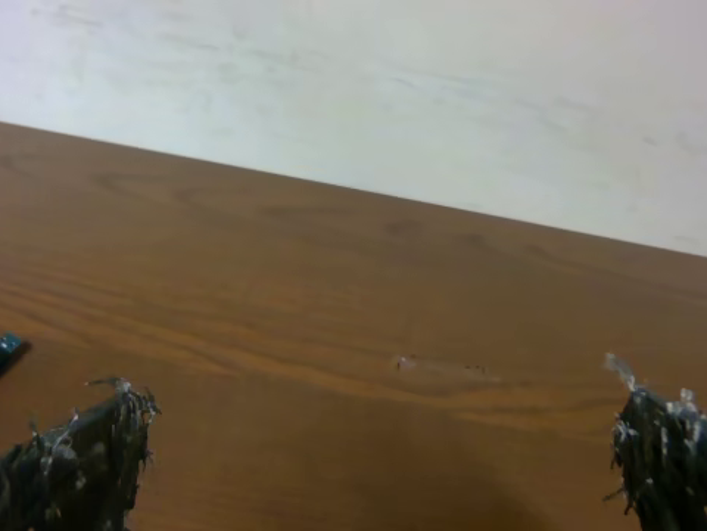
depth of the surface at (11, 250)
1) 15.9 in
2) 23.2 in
1)
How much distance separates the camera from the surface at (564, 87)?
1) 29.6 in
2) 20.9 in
2)
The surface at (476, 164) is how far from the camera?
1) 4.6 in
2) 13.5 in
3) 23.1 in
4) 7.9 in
3)
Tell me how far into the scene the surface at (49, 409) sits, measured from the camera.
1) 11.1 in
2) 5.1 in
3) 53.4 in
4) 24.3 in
1)
